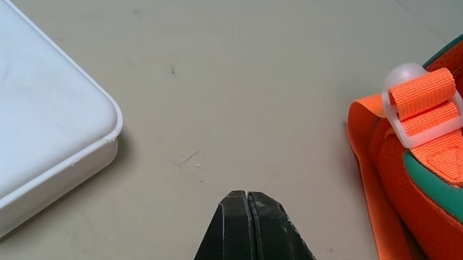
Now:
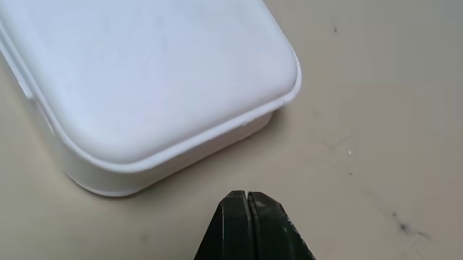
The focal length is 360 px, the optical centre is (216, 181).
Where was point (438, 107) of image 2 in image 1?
[277, 110]
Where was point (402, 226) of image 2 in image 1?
hidden
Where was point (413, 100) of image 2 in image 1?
[251, 109]
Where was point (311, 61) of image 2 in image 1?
[151, 100]
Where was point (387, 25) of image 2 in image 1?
[219, 56]
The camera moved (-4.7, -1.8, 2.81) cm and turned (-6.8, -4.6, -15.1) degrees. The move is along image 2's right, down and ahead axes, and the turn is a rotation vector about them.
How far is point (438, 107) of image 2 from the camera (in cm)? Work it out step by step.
In image 1: (277, 110)
Lens distortion: small
Corrected for the turn = (277, 110) rotated by (6.8, 4.6, 15.1) degrees = (332, 86)
Parallax in x = 332 − 438 = -106 px
Pixels from centre = 332 − 216 = 116 px
Depth = (focal length × move right − pixels from centre × move ahead) ÷ parallax = (360 × (-4.7) − 116 × 2.81) ÷ (-106) = (-1692 − 325.96) ÷ (-106) = -2017.96 ÷ (-106) = 19.0 cm
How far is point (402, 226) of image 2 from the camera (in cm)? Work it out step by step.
In image 1: hidden, so can't triangulate
Depth ≈ 15.3 cm
